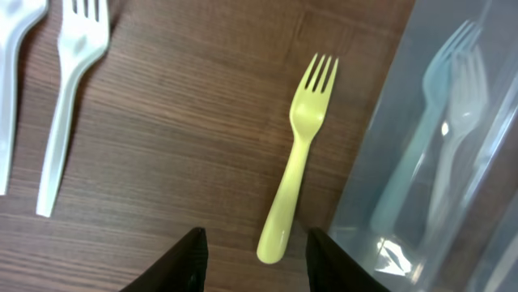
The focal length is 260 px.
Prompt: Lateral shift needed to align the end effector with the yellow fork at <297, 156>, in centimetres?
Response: right: 2.9

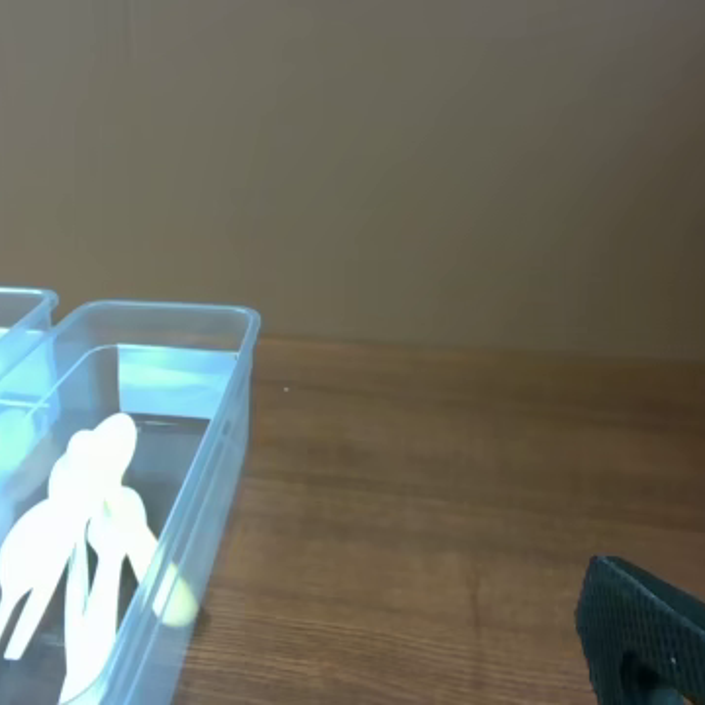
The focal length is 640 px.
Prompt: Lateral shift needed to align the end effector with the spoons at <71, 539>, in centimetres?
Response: left: 11.4

